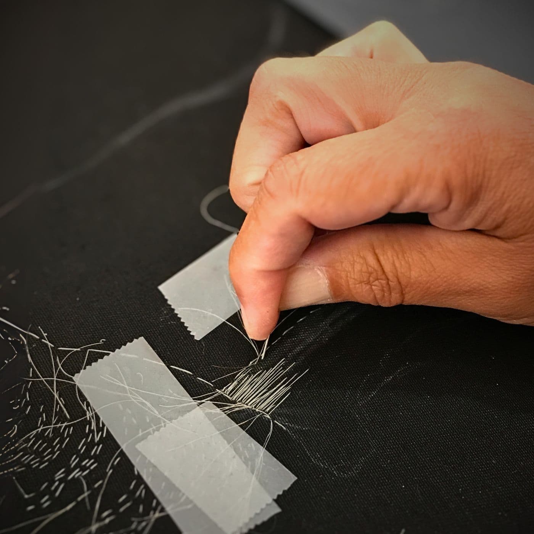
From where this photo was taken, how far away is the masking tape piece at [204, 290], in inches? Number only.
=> 8
